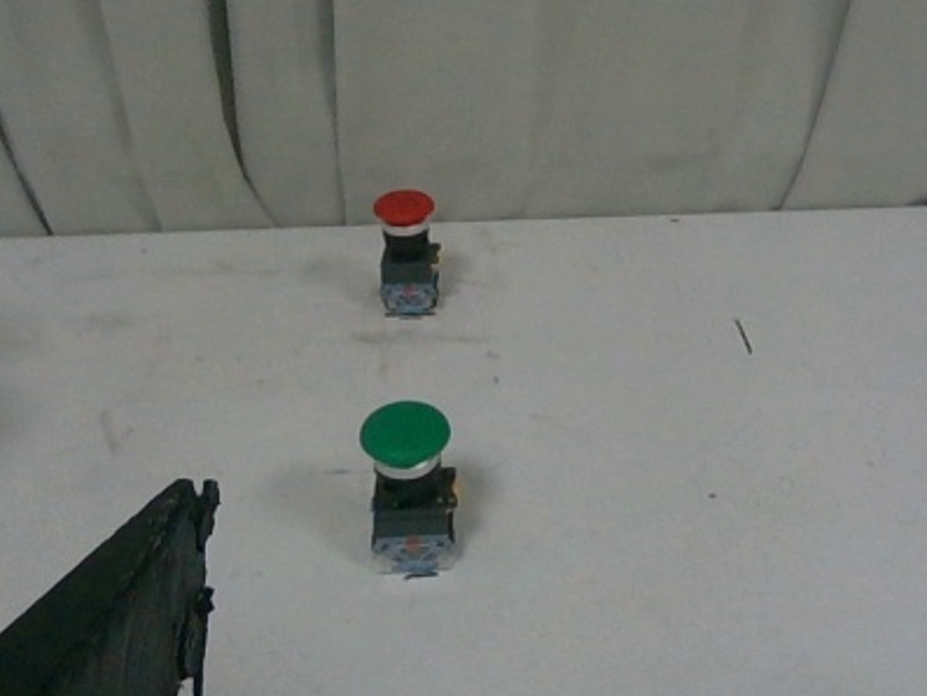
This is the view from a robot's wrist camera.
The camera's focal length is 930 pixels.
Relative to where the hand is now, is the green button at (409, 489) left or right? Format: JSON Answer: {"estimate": "left"}
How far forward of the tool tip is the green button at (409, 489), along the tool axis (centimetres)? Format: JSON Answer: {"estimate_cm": 22.0}
